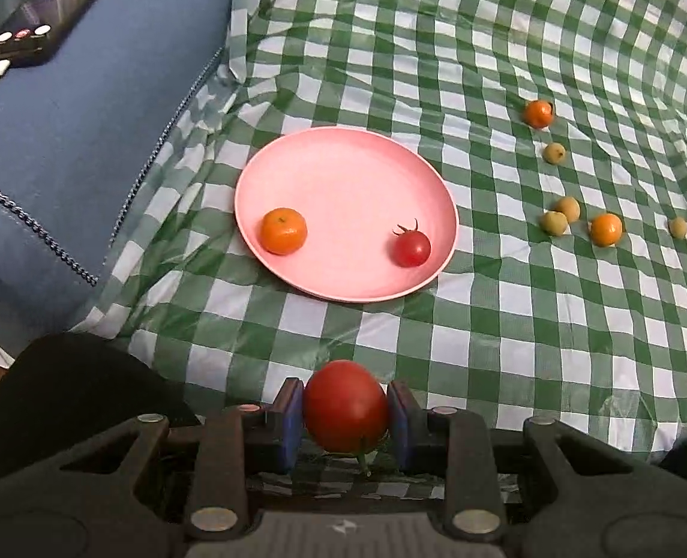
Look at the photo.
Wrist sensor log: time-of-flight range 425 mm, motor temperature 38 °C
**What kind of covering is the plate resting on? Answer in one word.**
Cloth

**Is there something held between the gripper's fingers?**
Yes, the gripper is holding a round red tomato.

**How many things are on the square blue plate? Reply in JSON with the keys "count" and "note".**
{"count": 2, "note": "The plate is round and pink, not square and blue."}

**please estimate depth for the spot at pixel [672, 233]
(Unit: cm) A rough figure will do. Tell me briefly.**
In camera coordinates, the spot at pixel [672, 233] has a depth of 46 centimeters.

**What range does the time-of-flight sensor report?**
425 mm

